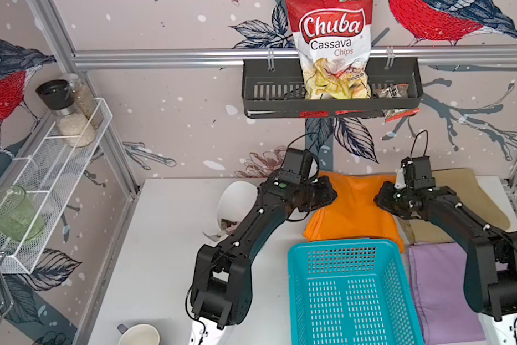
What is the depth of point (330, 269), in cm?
101.4
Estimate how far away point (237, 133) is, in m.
1.159
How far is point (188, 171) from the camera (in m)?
1.247
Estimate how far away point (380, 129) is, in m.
1.161
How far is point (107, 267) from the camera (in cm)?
111.9
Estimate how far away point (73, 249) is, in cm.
99.8
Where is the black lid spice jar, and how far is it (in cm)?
(76, 131), 84.4 cm
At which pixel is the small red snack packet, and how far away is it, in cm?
(410, 112), 91.0 cm
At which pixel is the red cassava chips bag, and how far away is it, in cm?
(334, 57), 85.2 cm
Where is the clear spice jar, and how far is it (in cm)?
(86, 101), 87.1 cm
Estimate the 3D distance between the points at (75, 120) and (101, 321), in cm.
46.7
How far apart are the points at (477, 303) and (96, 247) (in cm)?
100.3
